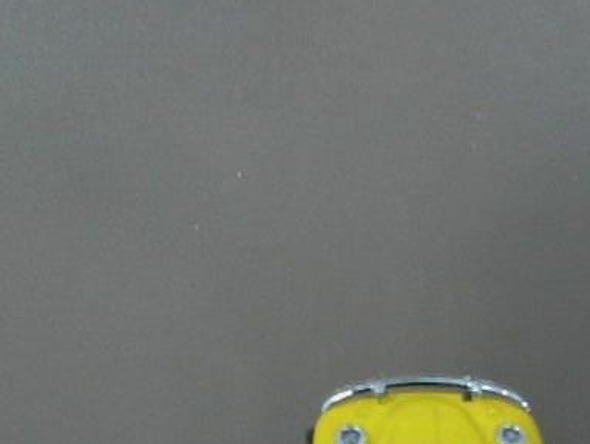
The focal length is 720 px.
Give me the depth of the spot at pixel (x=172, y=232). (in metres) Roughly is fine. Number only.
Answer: 0.22
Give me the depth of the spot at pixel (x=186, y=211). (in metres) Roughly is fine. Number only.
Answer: 0.22
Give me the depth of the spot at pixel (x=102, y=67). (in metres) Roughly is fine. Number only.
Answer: 0.22
